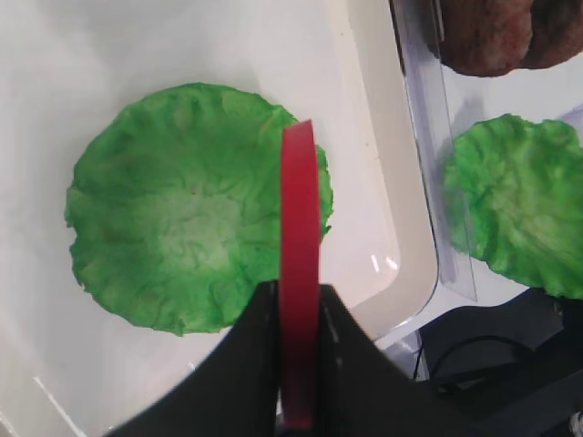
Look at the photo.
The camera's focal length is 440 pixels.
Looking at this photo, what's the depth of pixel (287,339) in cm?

9.4

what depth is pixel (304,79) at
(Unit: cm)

23.0

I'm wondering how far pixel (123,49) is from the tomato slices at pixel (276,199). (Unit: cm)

not in the image

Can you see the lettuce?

yes

